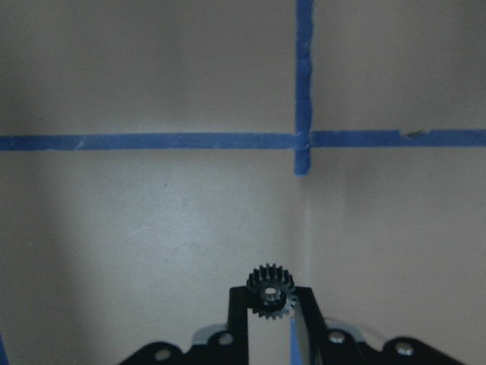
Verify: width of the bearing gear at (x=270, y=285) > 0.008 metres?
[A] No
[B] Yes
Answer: [B]
